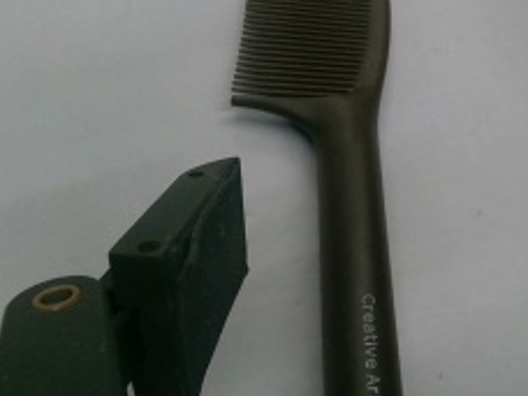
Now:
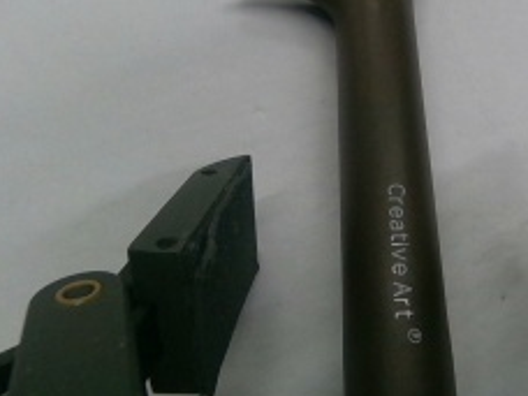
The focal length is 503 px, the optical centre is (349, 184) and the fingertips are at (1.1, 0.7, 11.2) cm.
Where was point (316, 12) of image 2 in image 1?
[299, 132]
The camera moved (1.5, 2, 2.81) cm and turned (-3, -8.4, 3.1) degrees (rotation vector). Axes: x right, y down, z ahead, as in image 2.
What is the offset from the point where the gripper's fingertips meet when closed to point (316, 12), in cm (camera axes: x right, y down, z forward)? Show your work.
In image 1: (299, 132)
Lens distortion: small
Corrected for the turn = (299, 132) rotated by (3, 8.4, -3.1) degrees = (369, 106)
Parallax in y = 106 - 12 = 94 px
Pixels from centre = 106 - 184 = -78 px
Depth = (focal length · move down - pixels from centre · move ahead) / parallax = (503 · 2 - (-78) · 2.81) / 94 = (1006 - (-219.18)) / 94 = 1225.18 / 94 = 13.0 cm
Right of the camera = (x - centre x) · depth / focal length = (316 - 349) · 13.0 / 503 = -0.9 cm
Down from the camera = (y - centre y) · depth / focal length = (12 - 184) · 13.0 / 503 = -4.4 cm
From the fingertips = (right, down, depth) - fingertips = (-0.9, -4.4, 13.0) - (1.1, 0.7, 11.2) = (-2.0, -5.1, 1.8) cm
Between the fingers? no
